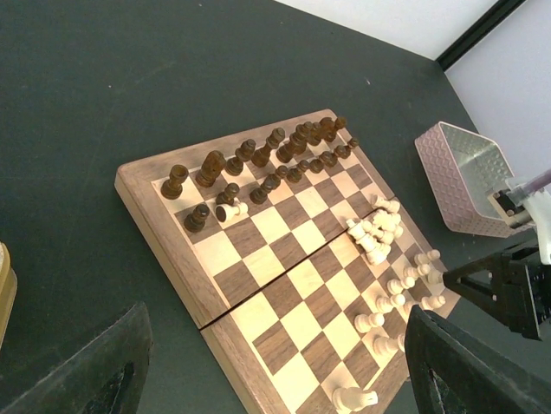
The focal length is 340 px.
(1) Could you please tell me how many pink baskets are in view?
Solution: There is one pink basket in view.
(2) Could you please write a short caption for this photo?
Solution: A robot gripper reaches toward a wooden chessboard with light and dark pieces on a dark table.
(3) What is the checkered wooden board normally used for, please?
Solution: Playing chess
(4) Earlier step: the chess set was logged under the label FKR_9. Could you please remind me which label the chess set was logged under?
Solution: The chess set was logged under the label FKR_9.
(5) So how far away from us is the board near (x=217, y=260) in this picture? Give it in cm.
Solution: 27.4
